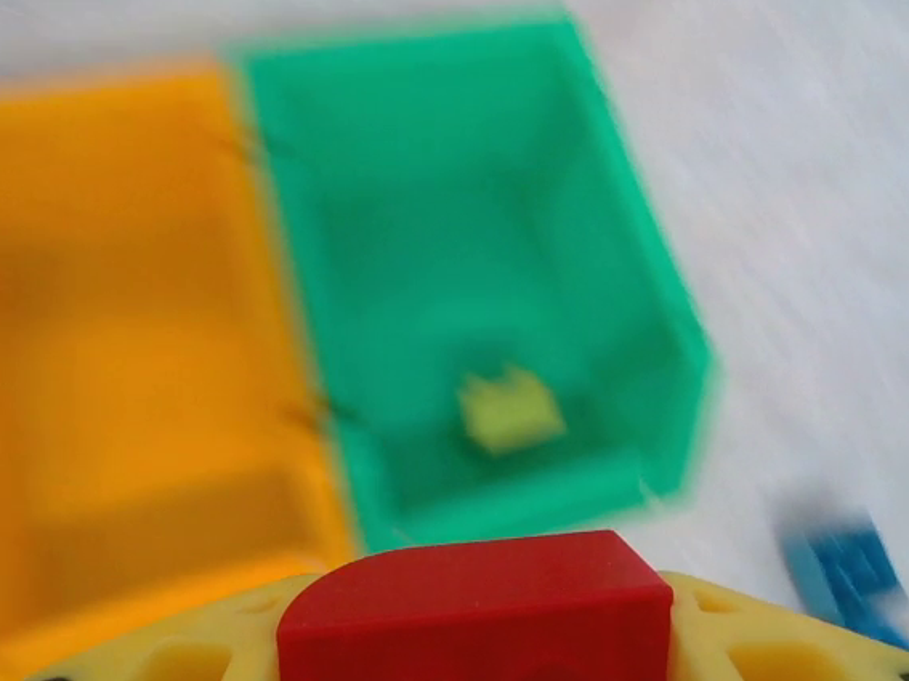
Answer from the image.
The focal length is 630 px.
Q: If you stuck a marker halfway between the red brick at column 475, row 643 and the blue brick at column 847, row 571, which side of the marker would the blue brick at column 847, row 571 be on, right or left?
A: Right.
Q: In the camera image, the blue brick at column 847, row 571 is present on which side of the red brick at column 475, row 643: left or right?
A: Right.
